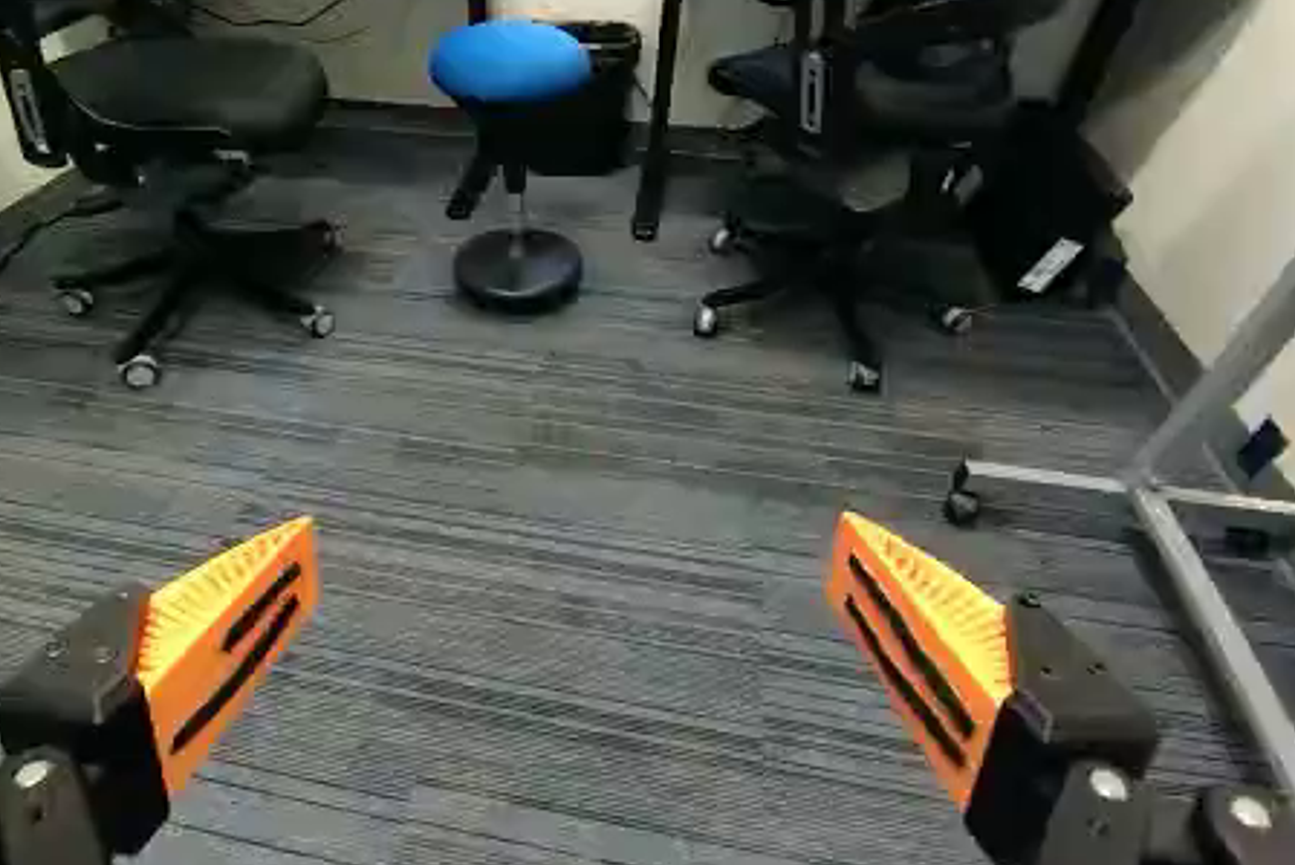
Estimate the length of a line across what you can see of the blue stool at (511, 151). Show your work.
True span ≈ 60.6 cm
Endpoints: (511, 21), (511, 310)
Span in pixels = 310 − 21 = 289 px
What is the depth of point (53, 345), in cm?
158.4
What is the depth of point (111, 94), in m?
1.241
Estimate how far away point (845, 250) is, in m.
1.669
